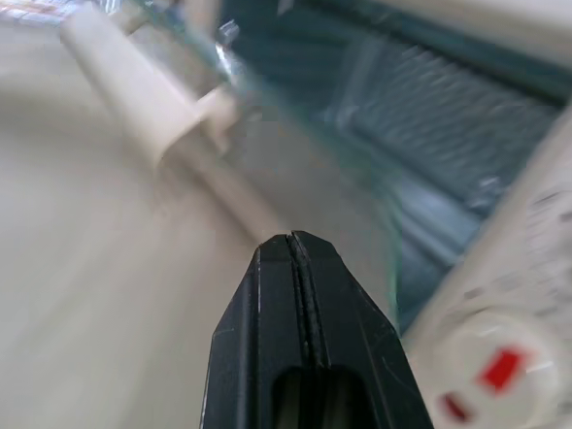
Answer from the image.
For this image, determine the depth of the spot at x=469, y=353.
About 17.7 cm from the camera.

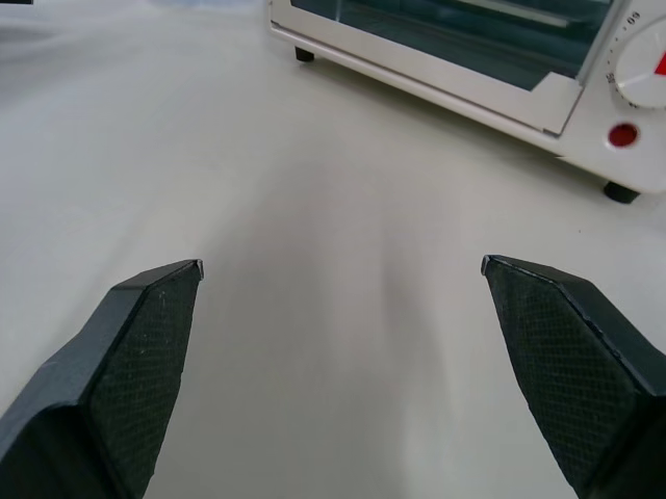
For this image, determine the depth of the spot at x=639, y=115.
About 20.9 cm from the camera.

